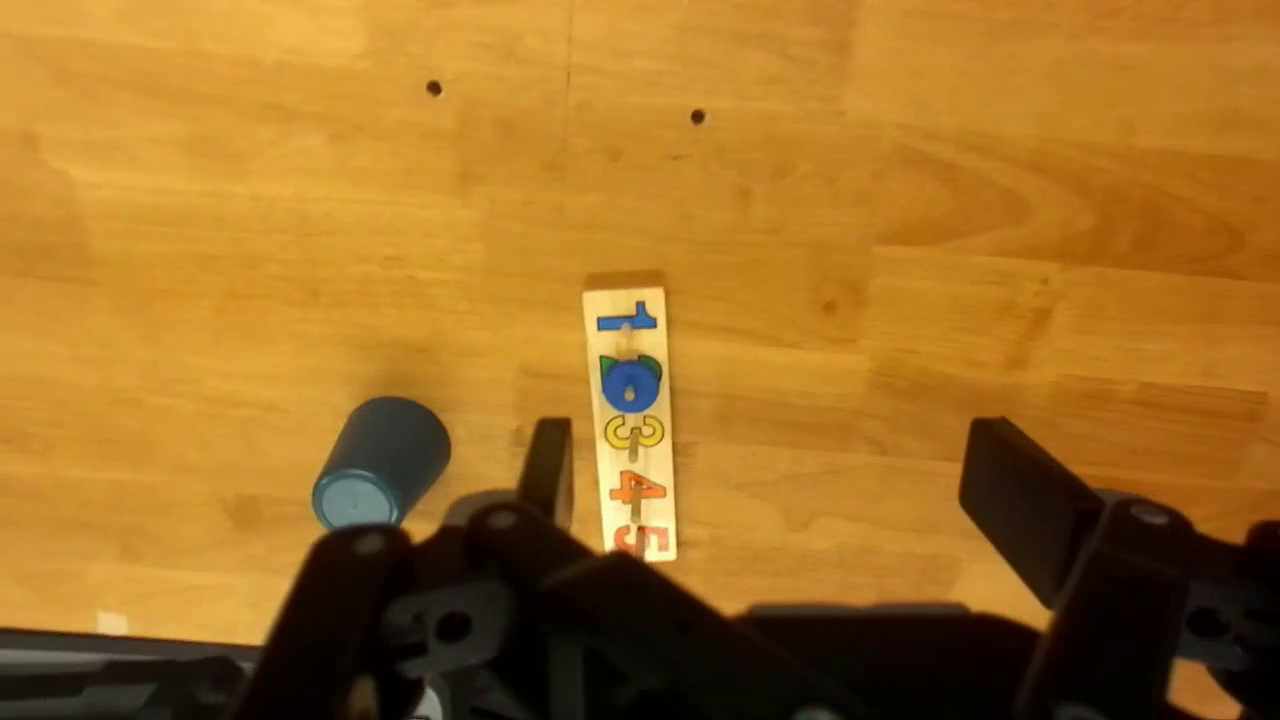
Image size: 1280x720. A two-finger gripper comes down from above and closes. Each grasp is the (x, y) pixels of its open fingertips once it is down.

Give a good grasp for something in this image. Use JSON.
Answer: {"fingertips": [[309, 465], [437, 487]]}

